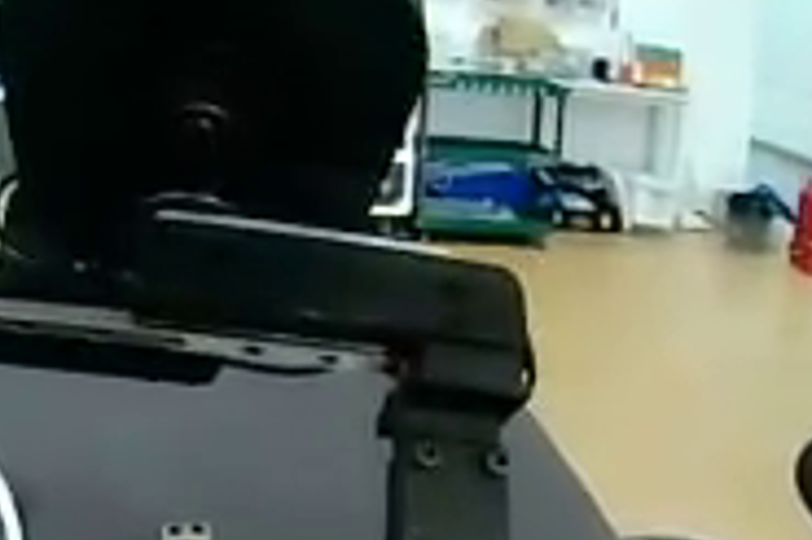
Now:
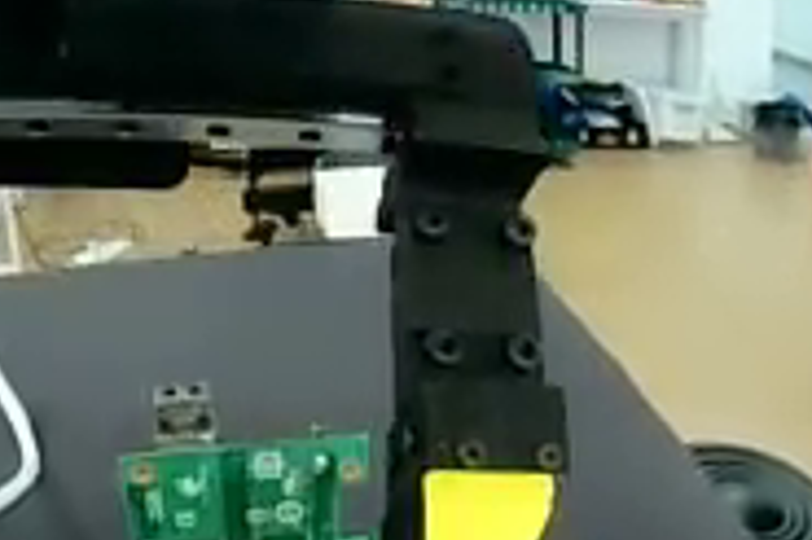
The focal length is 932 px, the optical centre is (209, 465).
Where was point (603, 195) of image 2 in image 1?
[573, 279]
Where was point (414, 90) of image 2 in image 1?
[426, 334]
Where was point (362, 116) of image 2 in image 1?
[374, 346]
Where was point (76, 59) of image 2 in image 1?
[145, 279]
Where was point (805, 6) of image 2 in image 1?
[785, 97]
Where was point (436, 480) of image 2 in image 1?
out of view
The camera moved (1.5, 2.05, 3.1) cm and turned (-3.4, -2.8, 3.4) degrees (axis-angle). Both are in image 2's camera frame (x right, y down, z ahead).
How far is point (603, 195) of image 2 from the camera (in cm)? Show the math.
Same point in image 1: (573, 279)
Lens distortion: too large to triangulate
Depth by eye: about 330.9 cm
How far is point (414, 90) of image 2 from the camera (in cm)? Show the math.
Same point in image 1: (426, 334)
Lens distortion: too large to triangulate
Depth by eye: about 13.5 cm
